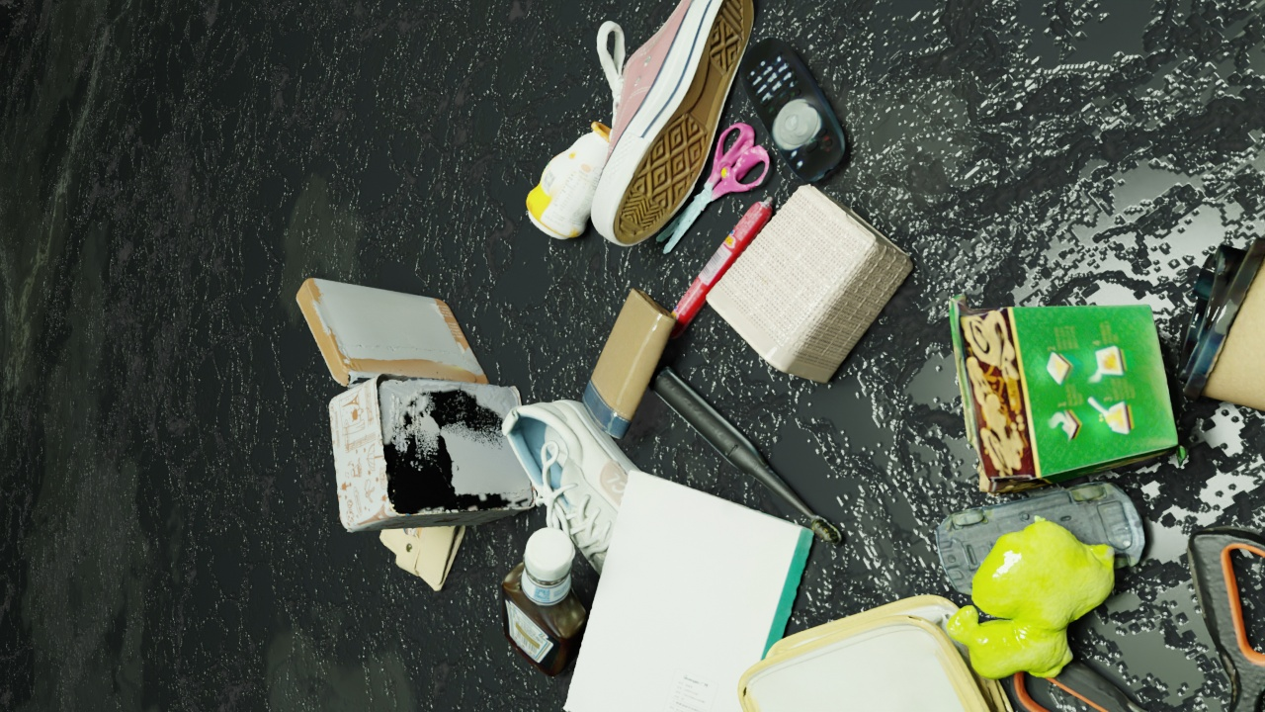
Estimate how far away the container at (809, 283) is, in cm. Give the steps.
Opposite edges: (865, 221), (758, 355)
Actual span across the line of sight ≈ 12.5 cm
Span in the image = sqrt((865 - 758)^2 + (355 - 221)^2) = 171 px
Focal length ≈ 910 px
Depth = focal length * actual span / span in the image = 910 * 12.5 / 171 = 66.5 cm
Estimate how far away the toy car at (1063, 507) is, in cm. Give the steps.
Opposite edges: (938, 555), (1141, 520)
Actual span across the line of sight ≈ 12.9 cm
Span in the image = sqrt((1141 - 938)^2 + (555 - 520)^2) = 206 px
Depth = focal length * actual span / span in the image = 910 * 12.9 / 206 = 57.0 cm
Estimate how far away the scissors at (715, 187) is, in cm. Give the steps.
Opposite edges: (747, 124), (665, 253)
Actual span across the line of sight ≈ 13.2 cm
Span in the image = sqrt((747 - 665)^2 + (253 - 124)^2) = 153 px
Depth = focal length * actual span / span in the image = 910 * 13.2 / 153 = 78.5 cm
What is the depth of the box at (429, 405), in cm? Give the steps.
Opposite edges: (372, 287), (372, 531)
Actual span across the line of sight ≈ 23.7 cm
Span in the image = 531 - 287 = 244 px
Depth = focal length * actual span / span in the image = 910 * 23.7 / 244 = 88.4 cm
